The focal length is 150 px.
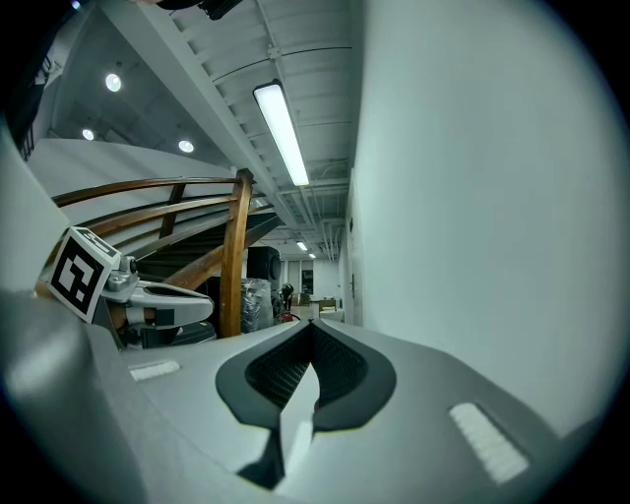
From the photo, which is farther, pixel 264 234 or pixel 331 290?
pixel 331 290

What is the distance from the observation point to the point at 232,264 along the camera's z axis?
4.132 feet

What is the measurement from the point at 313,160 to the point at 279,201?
2.706 feet

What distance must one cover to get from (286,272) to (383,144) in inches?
140.89

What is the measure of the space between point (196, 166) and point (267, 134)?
1.768 meters

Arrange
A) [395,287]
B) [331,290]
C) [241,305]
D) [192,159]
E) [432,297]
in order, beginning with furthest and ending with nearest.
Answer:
[331,290]
[192,159]
[241,305]
[395,287]
[432,297]

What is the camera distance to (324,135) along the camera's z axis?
1.310 metres

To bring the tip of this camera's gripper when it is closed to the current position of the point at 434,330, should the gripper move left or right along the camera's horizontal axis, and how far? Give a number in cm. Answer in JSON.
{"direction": "right", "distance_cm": 29.8}

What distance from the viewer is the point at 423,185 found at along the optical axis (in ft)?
1.044

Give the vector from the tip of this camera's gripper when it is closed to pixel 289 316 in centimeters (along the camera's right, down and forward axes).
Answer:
(-43.7, 107.7, 229.4)

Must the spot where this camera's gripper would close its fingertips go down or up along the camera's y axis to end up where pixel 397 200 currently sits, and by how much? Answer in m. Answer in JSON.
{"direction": "up", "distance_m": 0.239}

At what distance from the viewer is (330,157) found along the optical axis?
63.94 inches

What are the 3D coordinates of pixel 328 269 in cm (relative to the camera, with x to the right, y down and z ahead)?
(32.8, 48.5, 384.1)

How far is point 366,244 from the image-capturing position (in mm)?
1026

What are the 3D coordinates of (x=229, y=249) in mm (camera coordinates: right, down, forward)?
(-815, -11, 1292)

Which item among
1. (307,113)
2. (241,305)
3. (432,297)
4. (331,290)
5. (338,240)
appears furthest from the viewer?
(331,290)

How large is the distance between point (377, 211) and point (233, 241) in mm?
1247

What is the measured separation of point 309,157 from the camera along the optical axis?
161.5cm

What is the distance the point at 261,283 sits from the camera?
1.822m

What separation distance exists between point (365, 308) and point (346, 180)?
1478 millimetres

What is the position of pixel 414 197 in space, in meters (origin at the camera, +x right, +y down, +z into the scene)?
(0.288, -0.155, 0.370)

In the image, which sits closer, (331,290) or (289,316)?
(289,316)

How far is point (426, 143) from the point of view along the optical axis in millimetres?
263

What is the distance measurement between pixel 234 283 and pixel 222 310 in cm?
27.9

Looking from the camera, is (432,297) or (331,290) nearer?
(432,297)

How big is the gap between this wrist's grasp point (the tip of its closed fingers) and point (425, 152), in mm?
443

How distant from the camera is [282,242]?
3347 mm
